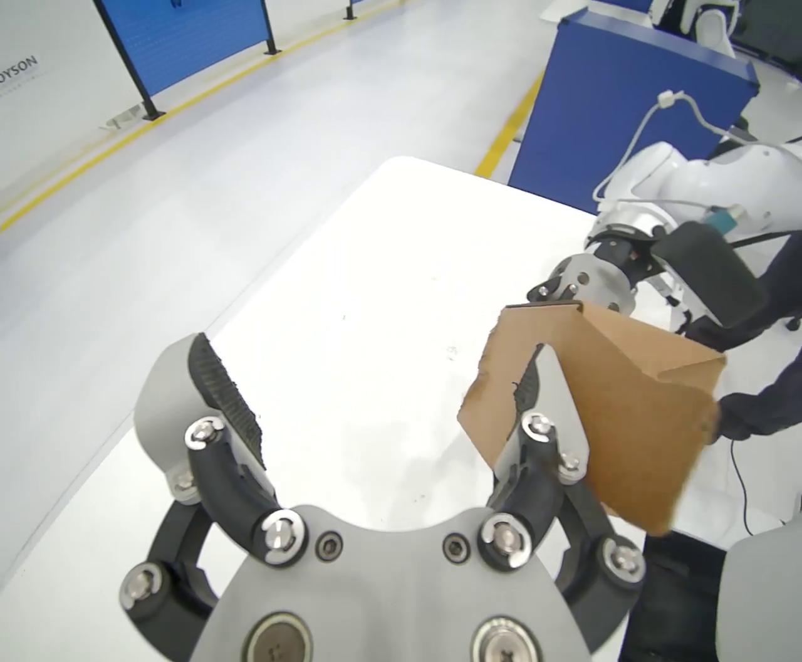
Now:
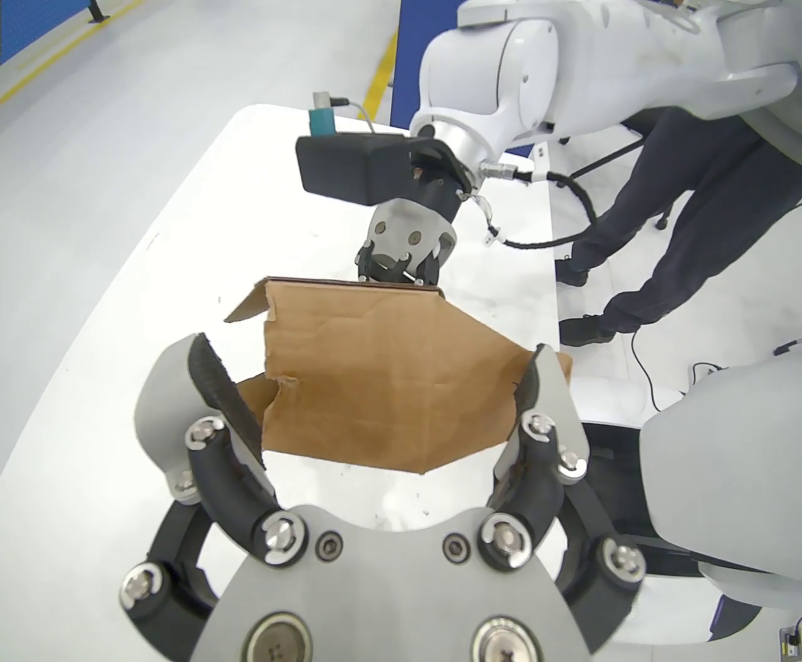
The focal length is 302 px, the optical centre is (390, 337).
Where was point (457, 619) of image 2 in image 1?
on the gripper
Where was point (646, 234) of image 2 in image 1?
[775, 335]
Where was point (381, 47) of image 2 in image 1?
[513, 104]
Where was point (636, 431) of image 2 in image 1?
[722, 553]
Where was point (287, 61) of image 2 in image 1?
[423, 110]
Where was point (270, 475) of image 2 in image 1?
[355, 481]
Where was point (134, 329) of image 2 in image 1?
[275, 326]
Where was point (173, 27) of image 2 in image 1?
[333, 69]
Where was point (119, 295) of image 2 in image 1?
[269, 296]
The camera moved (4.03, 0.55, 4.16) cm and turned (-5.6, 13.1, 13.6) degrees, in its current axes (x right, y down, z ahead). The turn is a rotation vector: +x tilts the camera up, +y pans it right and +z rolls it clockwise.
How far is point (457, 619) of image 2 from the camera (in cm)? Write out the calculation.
Same point in image 1: it moves with the camera, so can't triangulate
Depth by eye ≈ 4.8 cm
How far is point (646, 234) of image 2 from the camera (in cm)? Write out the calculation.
Same point in image 1: (775, 335)
Lens distortion: too large to triangulate
Depth by eye ≈ 150.2 cm
